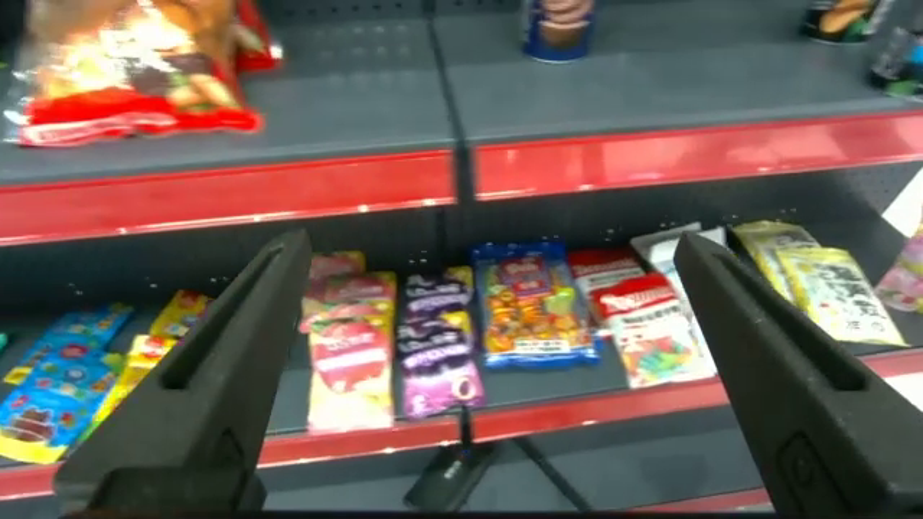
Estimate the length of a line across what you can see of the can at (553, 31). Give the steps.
True size ≈ 6.1 cm
Endpoints: (524, 31), (590, 31)
Size in pixels = 590 - 524 = 66 px
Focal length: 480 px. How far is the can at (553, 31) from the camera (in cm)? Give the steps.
Depth = focal length * true size / size in pixels = 480 * 6.1 / 66 = 44.4 cm
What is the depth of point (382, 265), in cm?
80.5
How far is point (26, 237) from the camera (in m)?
0.34
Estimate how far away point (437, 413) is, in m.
0.62
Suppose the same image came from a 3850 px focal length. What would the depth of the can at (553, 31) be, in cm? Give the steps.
Depth = focal length * true size / size in pixels = 3850 * 6.1 / 66 = 355.8 cm
